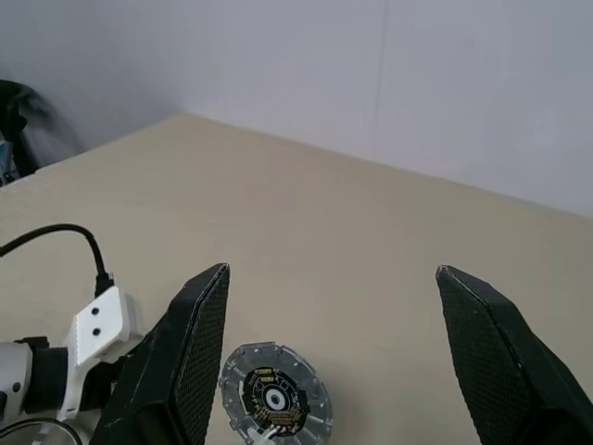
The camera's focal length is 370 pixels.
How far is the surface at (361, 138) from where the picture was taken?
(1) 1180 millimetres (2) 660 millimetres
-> 2
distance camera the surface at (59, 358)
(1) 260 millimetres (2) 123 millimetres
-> 1
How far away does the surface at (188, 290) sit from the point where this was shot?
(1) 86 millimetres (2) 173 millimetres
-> 1
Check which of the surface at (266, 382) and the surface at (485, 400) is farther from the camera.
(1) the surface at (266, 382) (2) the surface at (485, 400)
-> 1
